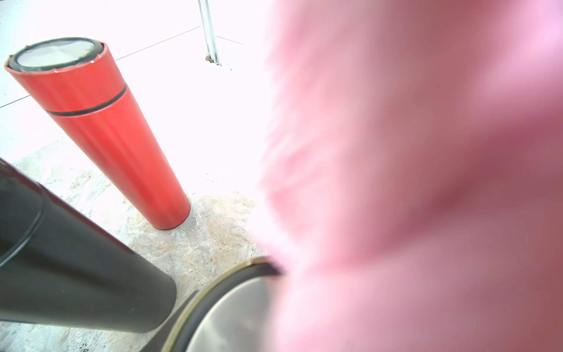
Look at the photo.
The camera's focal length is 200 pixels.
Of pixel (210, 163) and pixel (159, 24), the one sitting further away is pixel (159, 24).
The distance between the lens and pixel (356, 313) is 6.9 centimeters.
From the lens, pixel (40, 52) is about 14.3 centimeters away.
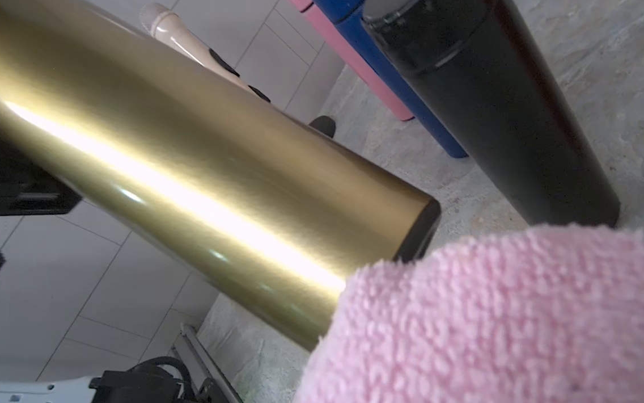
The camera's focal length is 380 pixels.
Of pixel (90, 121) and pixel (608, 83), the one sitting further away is pixel (608, 83).
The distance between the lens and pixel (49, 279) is 72.9 centimeters.
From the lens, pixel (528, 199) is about 23.9 centimeters away.
